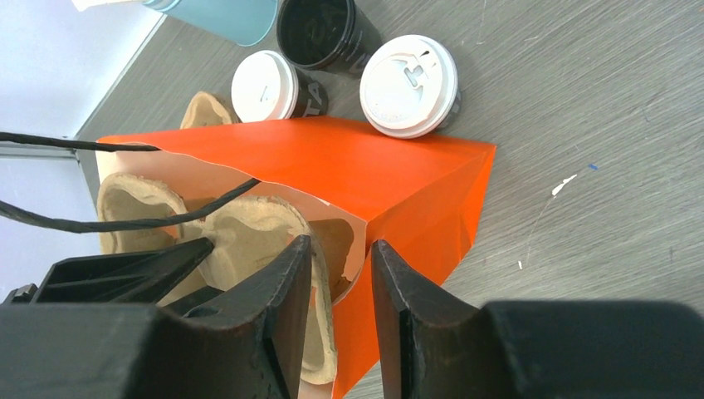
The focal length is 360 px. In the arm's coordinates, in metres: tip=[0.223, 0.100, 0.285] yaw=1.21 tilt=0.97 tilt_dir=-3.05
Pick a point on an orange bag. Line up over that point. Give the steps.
Orange bag: pixel (402, 186)
Spot straight below the gripper: (417, 228)
Offset right in the image ~ 0.001 m
Offset up in the image ~ 0.026 m
Image right, in the arm's axes = (cos(yaw), sin(yaw)) = (cos(1.21), sin(1.21)) = (0.353, 0.936)
Image up, in the arm's axes = (-sin(yaw), cos(yaw)) = (-0.936, 0.353)
Move = offset right * image right + offset up * image up = 0.001 * (0.353, 0.936) + 0.026 * (-0.936, 0.353) = (-0.024, 0.010) m
New position = tip + move = (0.223, 0.100) + (-0.024, 0.010) = (0.199, 0.110) m
Length of the move = sqrt((-0.024)**2 + 0.010**2) = 0.026 m
Lined up before the move (within 0.02 m)? 0.026 >= 0.02, so no
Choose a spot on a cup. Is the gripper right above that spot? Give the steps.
Cup: pixel (409, 85)
Spot straight below the gripper: (417, 228)
Offset right in the image ~ -0.039 m
Offset up in the image ~ 0.114 m
Image right, in the arm's axes = (cos(yaw), sin(yaw)) = (cos(1.21), sin(1.21)) = (0.353, 0.936)
Image up, in the arm's axes = (-sin(yaw), cos(yaw)) = (-0.936, 0.353)
Move = offset right * image right + offset up * image up = -0.039 * (0.353, 0.936) + 0.114 * (-0.936, 0.353) = (-0.120, 0.004) m
New position = tip + move = (0.223, 0.100) + (-0.120, 0.004) = (0.103, 0.104) m
Length of the move = sqrt((-0.120)**2 + 0.004**2) = 0.120 m
Lined up (within 0.02 m)? 0.120 >= 0.02, so no
